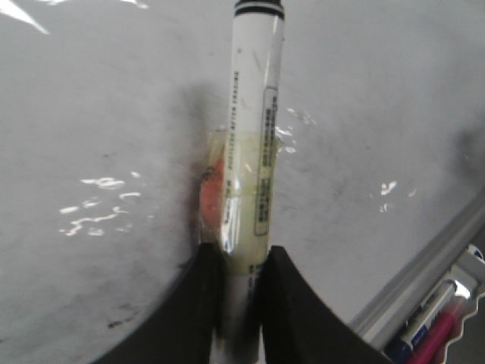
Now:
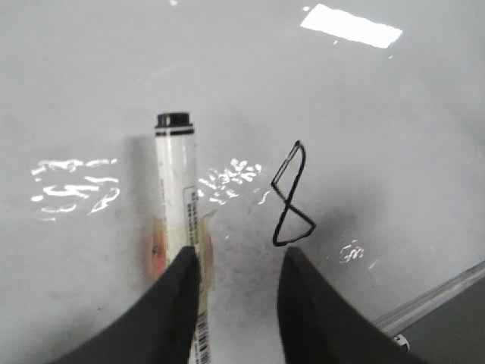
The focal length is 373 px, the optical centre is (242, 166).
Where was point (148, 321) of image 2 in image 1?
on the gripper
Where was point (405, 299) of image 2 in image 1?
[467, 199]
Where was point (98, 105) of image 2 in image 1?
out of view
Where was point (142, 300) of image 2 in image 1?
on the gripper
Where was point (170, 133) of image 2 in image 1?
moved
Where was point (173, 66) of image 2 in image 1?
out of view
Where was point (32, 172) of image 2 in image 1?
out of view
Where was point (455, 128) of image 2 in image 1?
out of view
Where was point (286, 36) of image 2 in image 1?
out of view
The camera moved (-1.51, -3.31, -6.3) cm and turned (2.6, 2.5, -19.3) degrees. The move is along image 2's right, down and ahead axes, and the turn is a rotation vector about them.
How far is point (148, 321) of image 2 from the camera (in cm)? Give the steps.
Match in image 1: it moves with the camera, so can't triangulate
Estimated depth ≈ 7.2 cm
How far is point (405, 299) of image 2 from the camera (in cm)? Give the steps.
Match in image 1: (467, 199)
Lens distortion: small
Corrected for the turn = (467, 199) rotated by (-2.6, -2.5, 19.3) degrees = (422, 284)
Disparity in x = 422 - 405 = 17 px
Pixels from centre = 422 - 242 = 180 px
Depth = (focal length × move right - pixels from centre × move ahead) / disparity = (373 × (-1.51) - 180 × (-6.3)) / 17 = (-563.23 - (-1134)) / 17 = 570.77 / 17 = 33.6 cm
